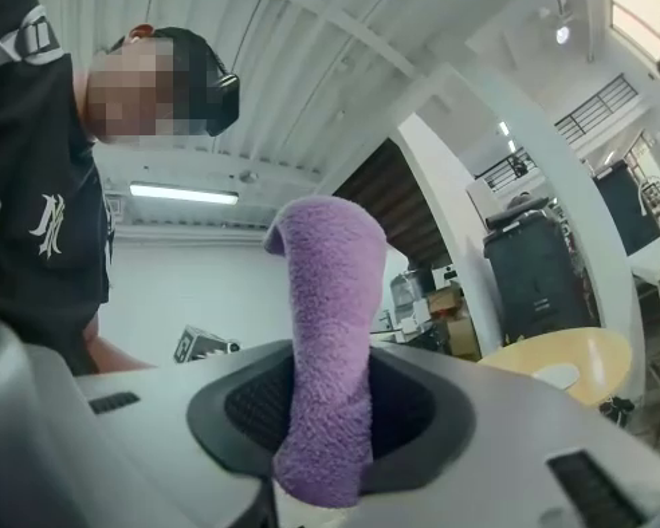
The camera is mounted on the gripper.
From the camera, how far is the purple cloth seen at [332, 341]?
~3.3 inches
Please report the distance between the lens and the point at [298, 211].
~3.5 inches
camera to the point at [270, 374] distance pls
~3.0 inches
Which is more close to camera, the point at [354, 362] or the point at [239, 286]?
the point at [354, 362]
